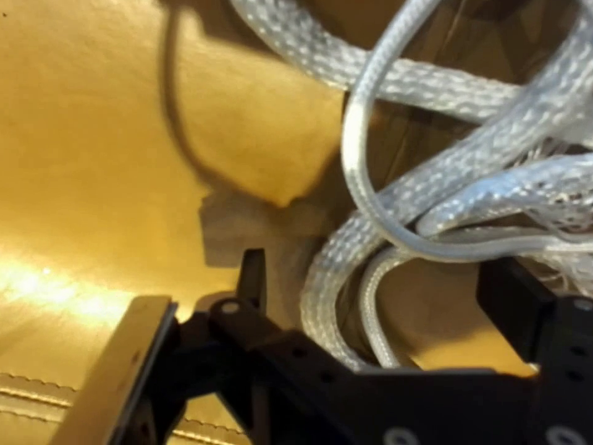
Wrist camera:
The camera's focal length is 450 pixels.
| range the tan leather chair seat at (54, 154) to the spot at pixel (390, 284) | 13.3cm |
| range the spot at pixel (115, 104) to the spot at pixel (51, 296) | 8.3cm |
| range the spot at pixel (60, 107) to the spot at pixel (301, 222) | 9.2cm |
